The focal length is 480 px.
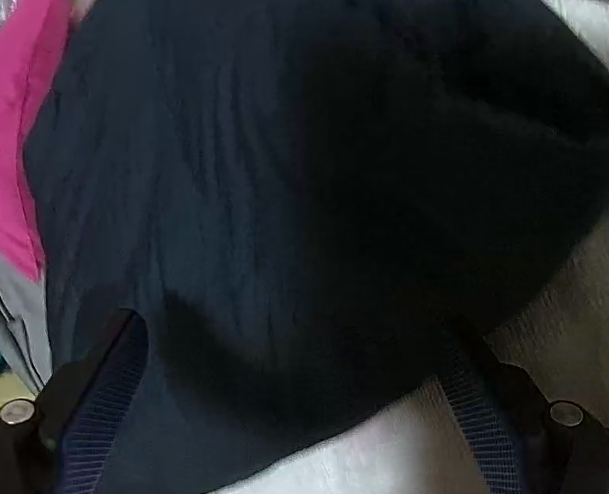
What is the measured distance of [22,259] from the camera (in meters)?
0.538

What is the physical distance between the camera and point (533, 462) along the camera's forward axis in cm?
6.7

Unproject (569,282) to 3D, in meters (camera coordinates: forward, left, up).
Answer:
(0.094, -0.058, -0.009)

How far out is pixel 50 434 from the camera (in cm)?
7.0

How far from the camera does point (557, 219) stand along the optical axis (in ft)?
0.285

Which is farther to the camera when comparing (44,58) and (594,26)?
(44,58)

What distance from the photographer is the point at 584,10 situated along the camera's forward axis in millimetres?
86

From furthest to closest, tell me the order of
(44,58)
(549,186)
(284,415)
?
(44,58), (284,415), (549,186)

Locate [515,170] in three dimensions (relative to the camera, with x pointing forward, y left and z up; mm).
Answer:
(88, -42, 14)

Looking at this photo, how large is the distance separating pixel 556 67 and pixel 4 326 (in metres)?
0.879

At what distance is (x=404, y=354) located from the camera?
117 mm

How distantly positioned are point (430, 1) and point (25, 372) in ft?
2.756

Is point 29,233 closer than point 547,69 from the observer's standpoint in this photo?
No

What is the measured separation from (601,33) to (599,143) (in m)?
0.030

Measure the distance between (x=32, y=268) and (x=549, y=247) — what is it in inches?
23.62

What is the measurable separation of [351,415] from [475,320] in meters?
0.044

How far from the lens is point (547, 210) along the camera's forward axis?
0.087 m

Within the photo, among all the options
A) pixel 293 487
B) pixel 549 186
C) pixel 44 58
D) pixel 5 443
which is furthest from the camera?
pixel 44 58

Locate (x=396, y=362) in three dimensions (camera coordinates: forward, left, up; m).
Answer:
(0.118, -0.023, -0.030)

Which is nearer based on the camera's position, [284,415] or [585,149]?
[585,149]

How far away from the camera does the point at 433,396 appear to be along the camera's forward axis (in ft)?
0.421

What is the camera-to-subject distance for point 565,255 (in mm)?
92
